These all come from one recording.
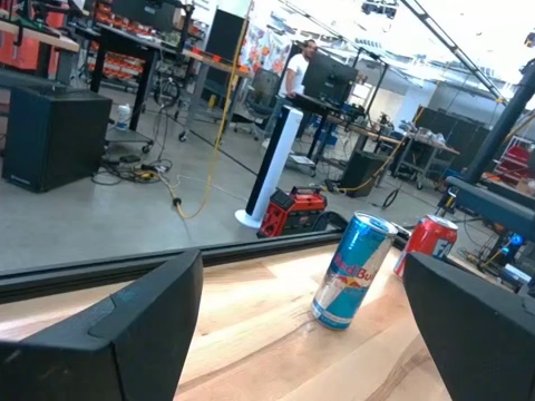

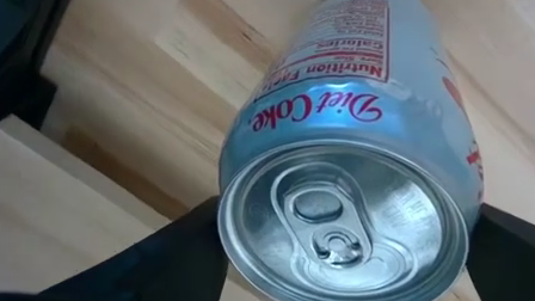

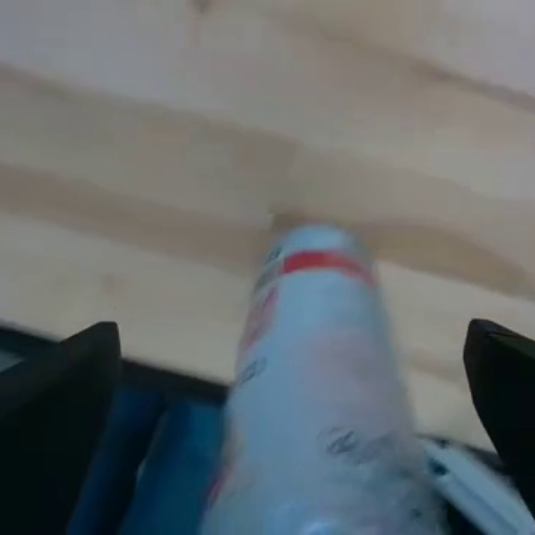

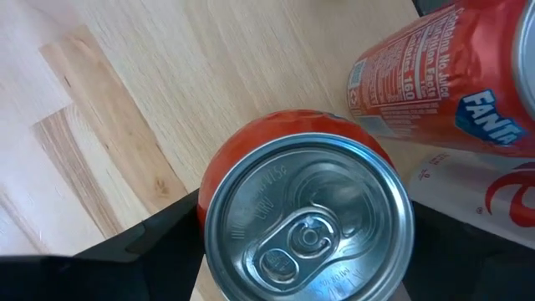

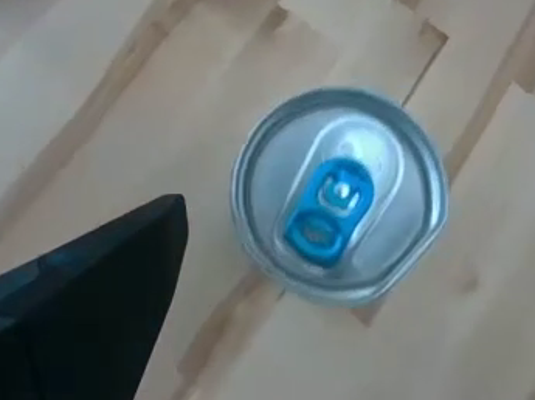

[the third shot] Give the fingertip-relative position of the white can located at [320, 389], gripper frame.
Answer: right 0.007 m, down 0.019 m and forward 0.013 m
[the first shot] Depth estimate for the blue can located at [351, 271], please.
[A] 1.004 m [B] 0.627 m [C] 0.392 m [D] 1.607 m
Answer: C
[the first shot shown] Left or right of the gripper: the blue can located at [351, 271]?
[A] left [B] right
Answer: B
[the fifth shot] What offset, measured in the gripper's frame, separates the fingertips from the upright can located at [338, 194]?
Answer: left 0.007 m, up 0.002 m and forward 0.007 m
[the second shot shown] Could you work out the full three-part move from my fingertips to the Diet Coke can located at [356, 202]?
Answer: right 0.000 m, up 0.013 m and back 0.018 m
